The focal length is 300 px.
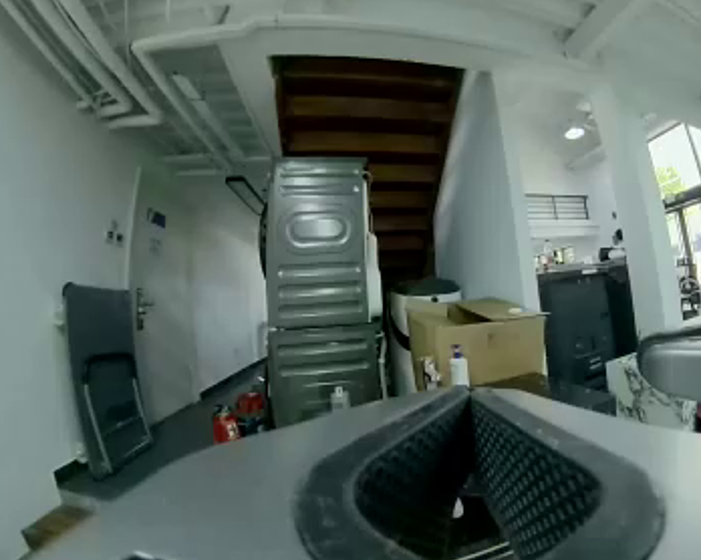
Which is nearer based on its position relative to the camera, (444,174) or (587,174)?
(444,174)

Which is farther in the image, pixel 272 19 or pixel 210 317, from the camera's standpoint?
pixel 210 317

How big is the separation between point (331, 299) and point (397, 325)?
0.816 meters

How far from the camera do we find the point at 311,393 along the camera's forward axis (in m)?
1.432

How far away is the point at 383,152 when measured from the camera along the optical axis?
215.6 centimetres

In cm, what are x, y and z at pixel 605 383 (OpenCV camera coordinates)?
(149.3, 71.1, 139.5)

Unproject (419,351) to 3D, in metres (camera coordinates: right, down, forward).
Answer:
(0.300, 0.329, 1.352)

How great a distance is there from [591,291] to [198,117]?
297.2 centimetres

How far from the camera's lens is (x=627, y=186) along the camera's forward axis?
4.180ft

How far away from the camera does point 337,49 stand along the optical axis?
1.467 metres

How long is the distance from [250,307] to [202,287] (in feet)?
4.361

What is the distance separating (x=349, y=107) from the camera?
193.7cm

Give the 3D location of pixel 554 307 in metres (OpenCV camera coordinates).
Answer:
(1.123, 0.183, 1.443)

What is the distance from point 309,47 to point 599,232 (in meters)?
5.697

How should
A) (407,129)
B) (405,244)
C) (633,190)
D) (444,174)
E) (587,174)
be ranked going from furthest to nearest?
(587,174), (405,244), (444,174), (407,129), (633,190)

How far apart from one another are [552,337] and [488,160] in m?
1.155

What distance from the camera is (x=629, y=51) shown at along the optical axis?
115.1 cm

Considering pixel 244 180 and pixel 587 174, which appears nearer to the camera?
pixel 244 180

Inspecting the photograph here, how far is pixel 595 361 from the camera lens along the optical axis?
1408mm

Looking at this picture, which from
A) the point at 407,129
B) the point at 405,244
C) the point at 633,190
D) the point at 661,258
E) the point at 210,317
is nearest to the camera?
the point at 661,258

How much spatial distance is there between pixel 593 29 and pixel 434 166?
154.9cm

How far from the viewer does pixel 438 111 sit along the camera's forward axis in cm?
192.2

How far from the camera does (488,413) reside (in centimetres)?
8.9
